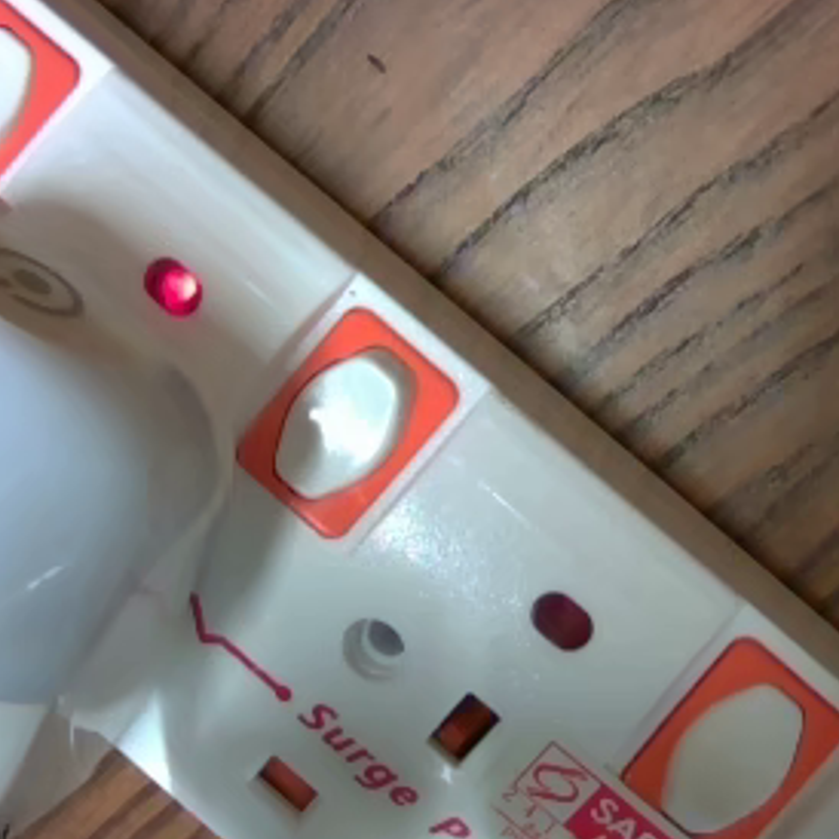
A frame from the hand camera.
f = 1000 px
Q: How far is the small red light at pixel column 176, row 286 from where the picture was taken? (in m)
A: around 0.106 metres
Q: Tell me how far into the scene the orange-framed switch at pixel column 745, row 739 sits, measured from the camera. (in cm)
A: around 10.5 centimetres
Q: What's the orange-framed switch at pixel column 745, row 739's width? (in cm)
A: around 2.0 centimetres
